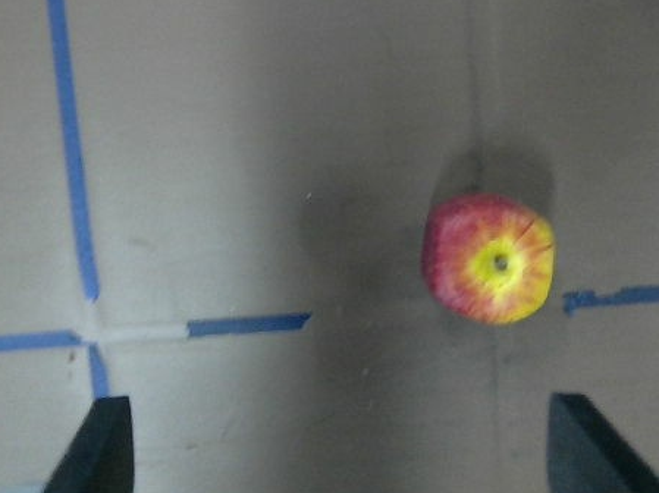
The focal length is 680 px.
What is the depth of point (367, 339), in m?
0.402
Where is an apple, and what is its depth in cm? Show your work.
Pixel: (488, 253)
Endpoints: (424, 252), (552, 265)
Apparent span = √((552 - 424)² + (265 - 252)²) = 129 px
Physical span ≈ 6.3 cm
Distance = focal length × physical span / apparent span = 680 × 6.3 / 129 = 33.2 cm
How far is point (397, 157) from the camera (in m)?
0.393
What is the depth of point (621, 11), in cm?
38.4
